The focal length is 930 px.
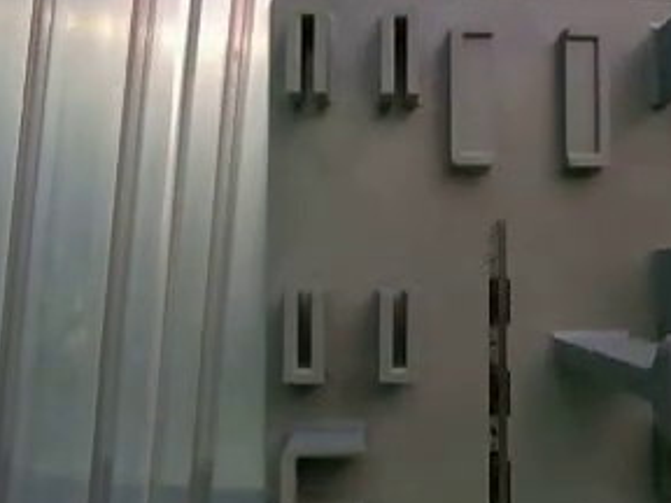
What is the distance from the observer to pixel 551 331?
0.373 meters

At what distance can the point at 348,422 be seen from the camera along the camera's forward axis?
1.226 ft

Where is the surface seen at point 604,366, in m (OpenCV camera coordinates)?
(0.090, 0.039, 0.302)

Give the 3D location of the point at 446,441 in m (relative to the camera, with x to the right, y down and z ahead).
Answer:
(0.045, 0.077, 0.373)

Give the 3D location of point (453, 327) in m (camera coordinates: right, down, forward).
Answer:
(0.048, 0.031, 0.373)

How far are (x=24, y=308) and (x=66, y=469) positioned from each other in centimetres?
6.6

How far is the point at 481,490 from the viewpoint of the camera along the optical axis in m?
0.373

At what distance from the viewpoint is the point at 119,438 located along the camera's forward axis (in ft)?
1.249

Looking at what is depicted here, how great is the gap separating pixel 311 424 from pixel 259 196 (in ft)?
0.309

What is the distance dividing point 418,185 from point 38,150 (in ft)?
0.502

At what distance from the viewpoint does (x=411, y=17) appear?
353mm

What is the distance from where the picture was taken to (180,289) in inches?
15.04

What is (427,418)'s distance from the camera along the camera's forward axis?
1.225ft

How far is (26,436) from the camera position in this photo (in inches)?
15.01

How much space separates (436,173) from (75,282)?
0.151 meters

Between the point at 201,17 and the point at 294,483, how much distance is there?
0.622ft

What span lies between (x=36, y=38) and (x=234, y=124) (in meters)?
0.087

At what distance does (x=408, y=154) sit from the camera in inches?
14.77

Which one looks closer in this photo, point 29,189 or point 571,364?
point 571,364

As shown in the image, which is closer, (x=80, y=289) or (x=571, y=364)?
(x=571, y=364)
